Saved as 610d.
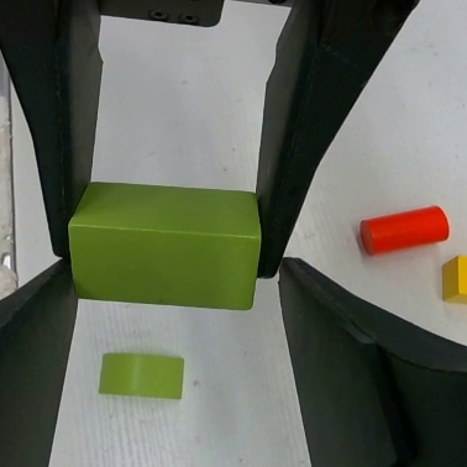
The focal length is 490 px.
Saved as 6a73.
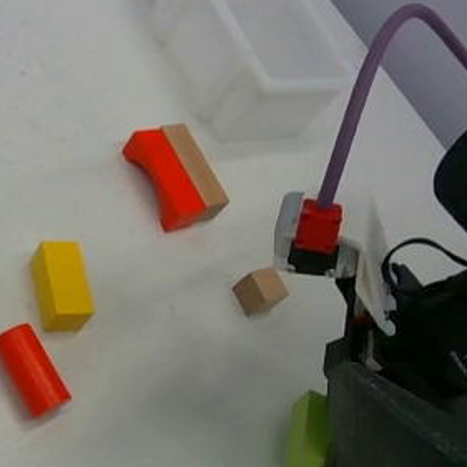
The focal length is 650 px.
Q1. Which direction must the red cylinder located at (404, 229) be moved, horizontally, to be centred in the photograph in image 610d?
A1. left

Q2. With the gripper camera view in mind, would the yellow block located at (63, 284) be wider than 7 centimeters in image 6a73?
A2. Nope

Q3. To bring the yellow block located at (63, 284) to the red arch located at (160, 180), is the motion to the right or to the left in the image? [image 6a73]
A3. right

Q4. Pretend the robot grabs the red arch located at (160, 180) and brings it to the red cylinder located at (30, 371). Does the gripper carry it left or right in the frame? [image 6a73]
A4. left

